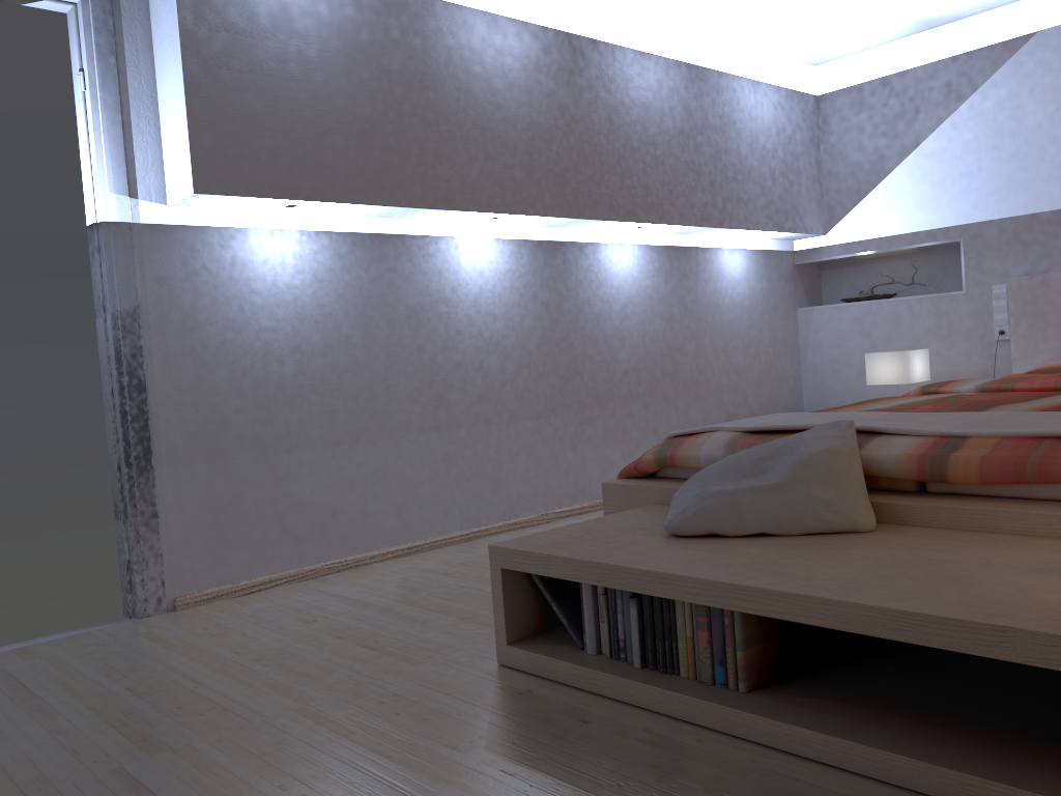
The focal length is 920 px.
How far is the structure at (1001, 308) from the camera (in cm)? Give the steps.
Endpoints: (998, 284), (1002, 340)
Actual size ≈ 29.3 cm
Apparent size = √((1002 - 998)² + (340 - 284)²) = 56 px
Distance = focal length · actual size / apparent size = 920 · 29.3 / 56 = 481.4 cm
